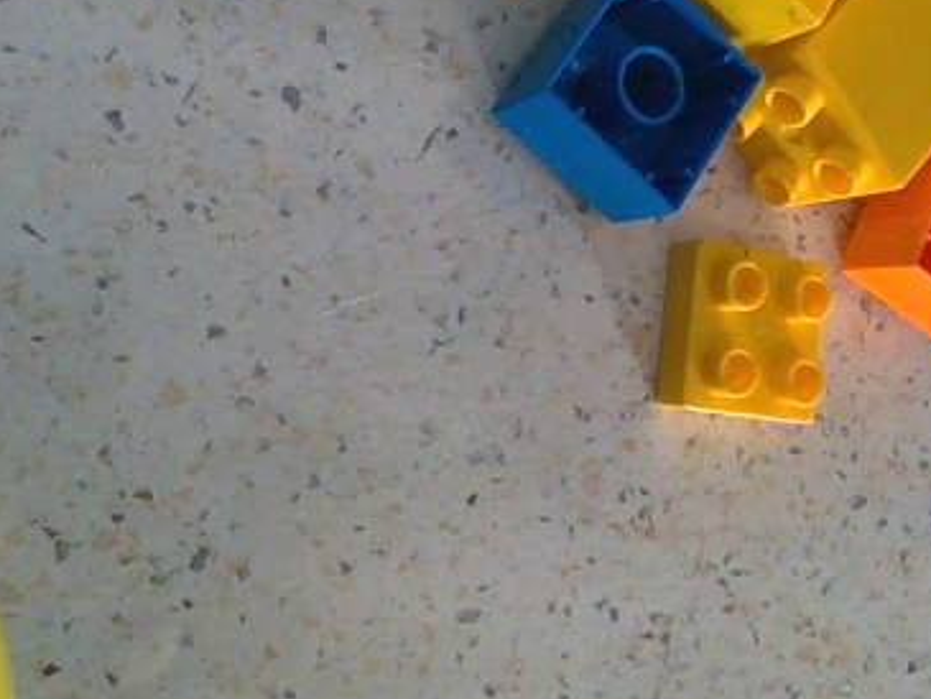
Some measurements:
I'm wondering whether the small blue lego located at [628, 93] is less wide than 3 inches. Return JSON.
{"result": true}
